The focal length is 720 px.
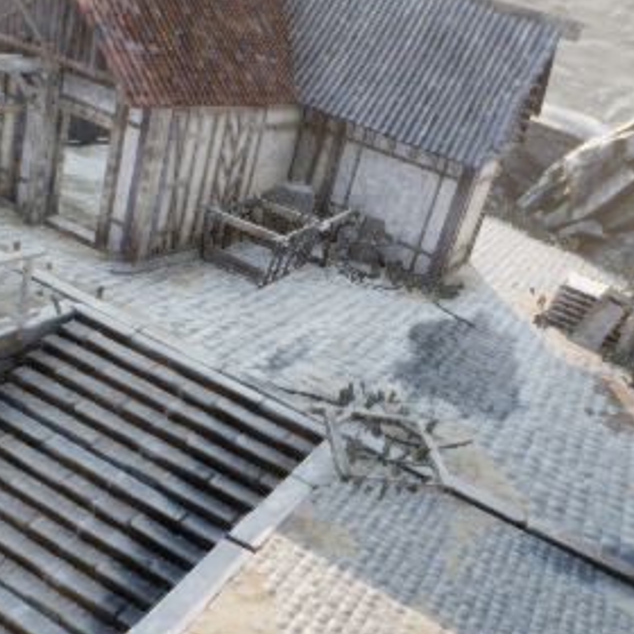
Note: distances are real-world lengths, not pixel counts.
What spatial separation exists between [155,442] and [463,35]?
11.0m

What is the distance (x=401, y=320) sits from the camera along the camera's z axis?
14.1m

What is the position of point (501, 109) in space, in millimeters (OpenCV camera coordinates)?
(3815, -4256, 14619)

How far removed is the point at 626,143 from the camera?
23.1m

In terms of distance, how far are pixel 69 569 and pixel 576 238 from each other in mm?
18840

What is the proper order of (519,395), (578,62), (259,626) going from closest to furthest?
(259,626), (519,395), (578,62)

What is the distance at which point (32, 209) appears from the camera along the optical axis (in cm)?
1332

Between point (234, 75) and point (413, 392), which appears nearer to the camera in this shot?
point (413, 392)

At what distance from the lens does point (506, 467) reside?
10.2m

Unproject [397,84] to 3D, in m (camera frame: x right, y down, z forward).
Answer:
(1.75, -4.97, 15.33)

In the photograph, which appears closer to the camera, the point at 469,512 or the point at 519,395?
the point at 469,512

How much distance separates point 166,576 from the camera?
8.86m

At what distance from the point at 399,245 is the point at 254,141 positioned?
402 cm

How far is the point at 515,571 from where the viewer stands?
8.30 m

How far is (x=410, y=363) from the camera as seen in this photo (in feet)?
40.8

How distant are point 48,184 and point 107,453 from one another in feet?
19.4

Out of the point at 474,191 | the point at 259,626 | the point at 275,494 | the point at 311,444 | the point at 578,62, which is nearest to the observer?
the point at 259,626

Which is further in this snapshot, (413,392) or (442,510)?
(413,392)

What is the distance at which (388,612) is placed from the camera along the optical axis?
23.9 feet

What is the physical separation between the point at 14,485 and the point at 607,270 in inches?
715

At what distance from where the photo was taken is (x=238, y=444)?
9.75 metres

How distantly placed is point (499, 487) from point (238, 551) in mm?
3939

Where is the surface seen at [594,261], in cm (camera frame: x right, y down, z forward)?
(881, -176, 2248)
